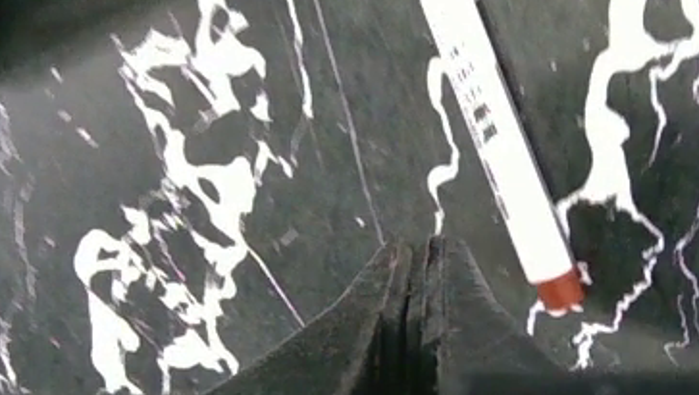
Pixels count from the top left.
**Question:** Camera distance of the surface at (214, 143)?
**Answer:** Estimated at 21.6 cm.

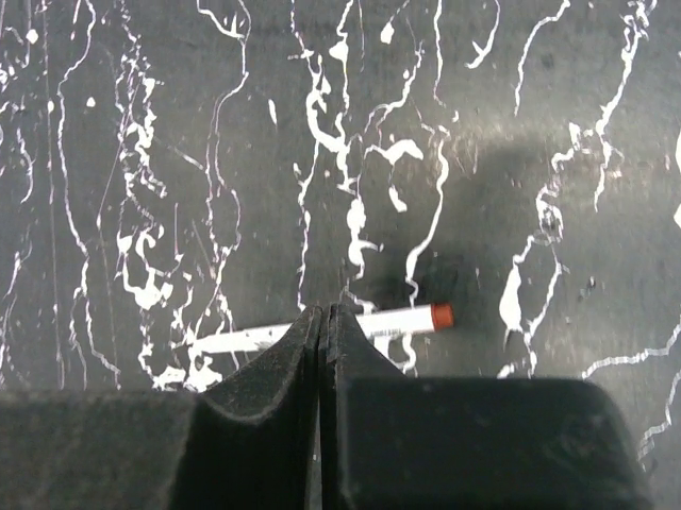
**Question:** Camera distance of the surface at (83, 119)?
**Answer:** Estimated at 24.0 cm.

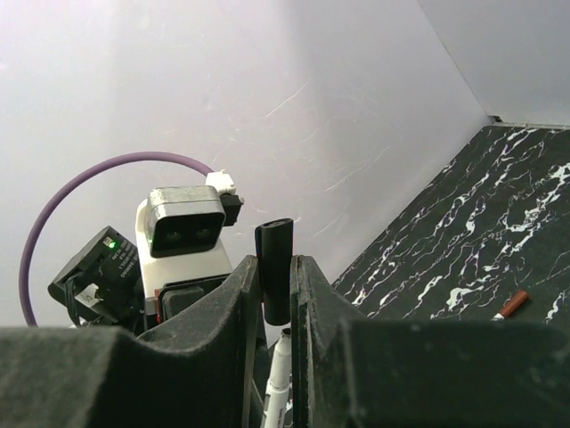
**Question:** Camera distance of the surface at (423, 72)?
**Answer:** Estimated at 76.8 cm.

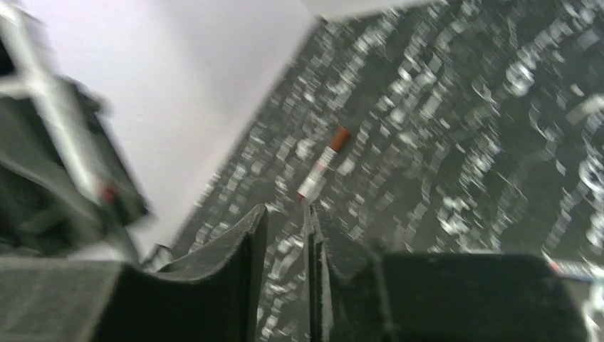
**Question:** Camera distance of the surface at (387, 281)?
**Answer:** Estimated at 4.2 cm.

